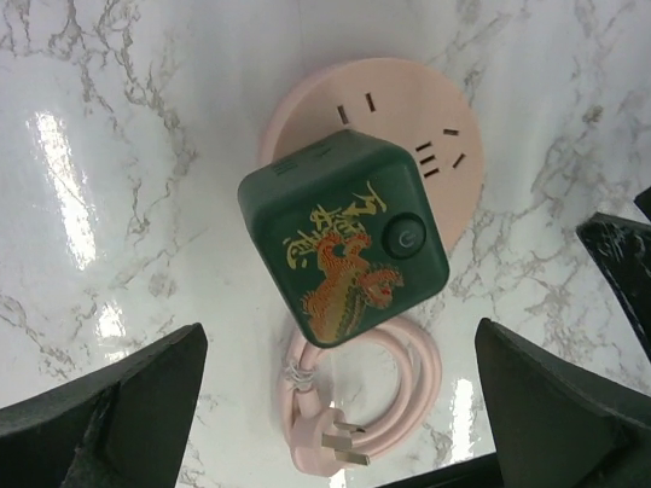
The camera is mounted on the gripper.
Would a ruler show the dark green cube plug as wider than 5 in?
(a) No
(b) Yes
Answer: a
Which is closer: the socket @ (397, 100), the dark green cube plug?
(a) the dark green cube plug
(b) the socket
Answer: a
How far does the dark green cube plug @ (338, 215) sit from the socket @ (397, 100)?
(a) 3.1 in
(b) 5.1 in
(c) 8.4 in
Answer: a
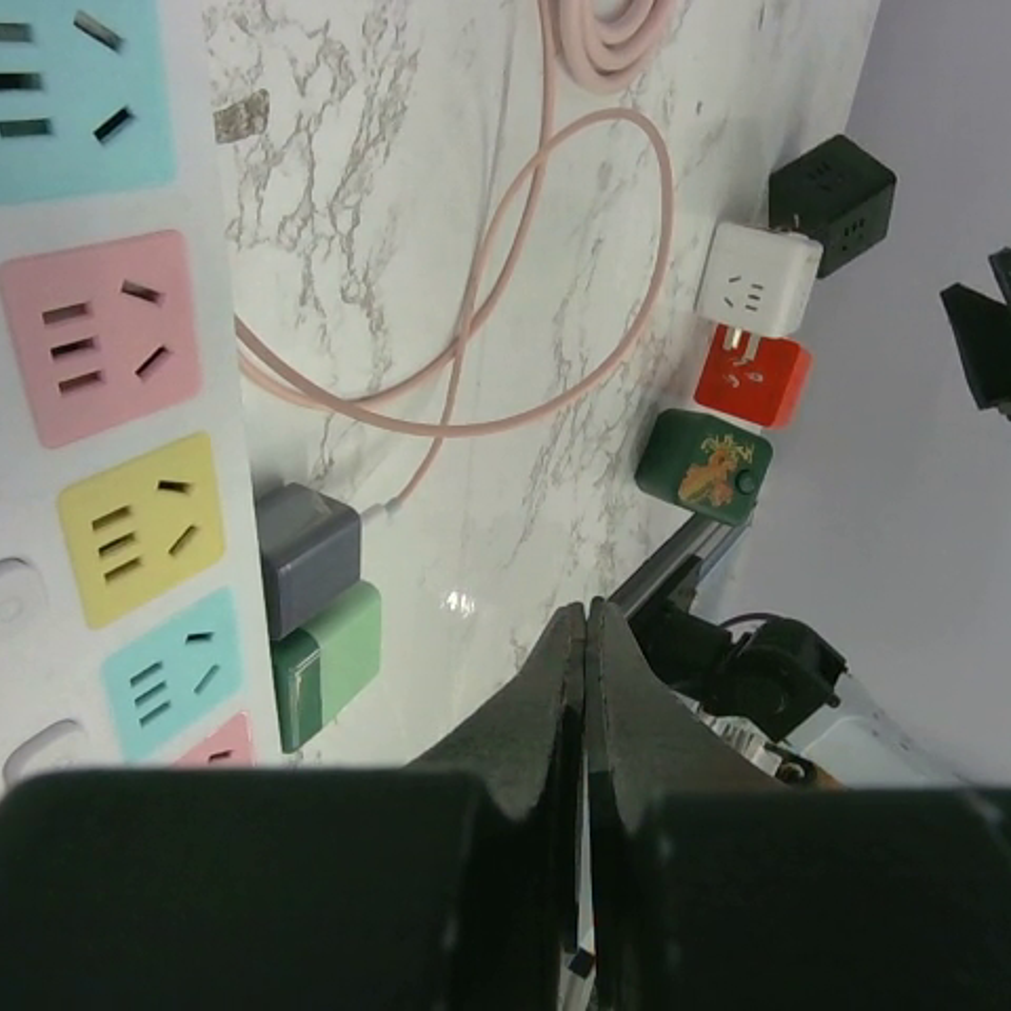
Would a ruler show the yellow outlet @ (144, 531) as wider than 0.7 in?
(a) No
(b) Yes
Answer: b
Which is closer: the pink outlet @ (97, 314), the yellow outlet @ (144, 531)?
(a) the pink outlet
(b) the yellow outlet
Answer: a
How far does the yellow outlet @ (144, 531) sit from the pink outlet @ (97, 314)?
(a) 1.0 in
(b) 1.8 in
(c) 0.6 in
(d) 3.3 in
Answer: b
